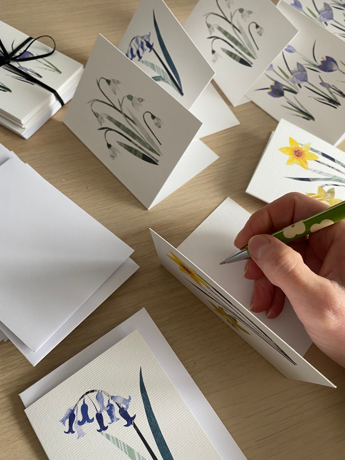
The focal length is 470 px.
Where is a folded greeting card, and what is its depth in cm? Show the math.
Location: (236, 292)
Endpoints: (151, 230), (327, 386)
Apparent span = sqrt((327 - 151)^2 + (386 - 230)^2) = 235 px
Real span: about 13.7 cm
Distance = focal length * real span / apparent span = 470 * 13.7 / 235 = 27.4 cm
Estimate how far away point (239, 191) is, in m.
0.32
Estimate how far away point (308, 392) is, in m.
0.27
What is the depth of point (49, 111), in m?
0.33
